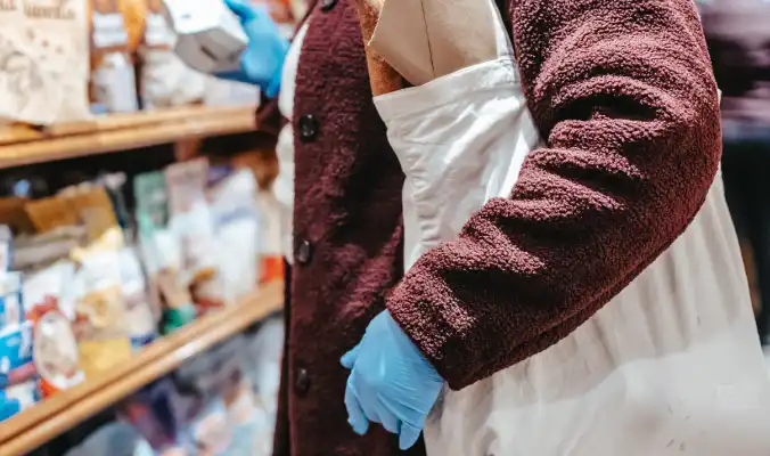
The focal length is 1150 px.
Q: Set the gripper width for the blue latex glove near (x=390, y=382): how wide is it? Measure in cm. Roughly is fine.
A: 9 centimetres.
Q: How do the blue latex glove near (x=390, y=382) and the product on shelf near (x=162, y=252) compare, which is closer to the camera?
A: The blue latex glove.
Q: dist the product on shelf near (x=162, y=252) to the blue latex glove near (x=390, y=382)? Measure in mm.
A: 712 millimetres.
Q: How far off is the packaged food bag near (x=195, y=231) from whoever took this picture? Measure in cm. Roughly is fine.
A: 175 centimetres.
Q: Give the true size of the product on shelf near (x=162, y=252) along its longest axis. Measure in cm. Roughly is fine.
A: 23 centimetres.
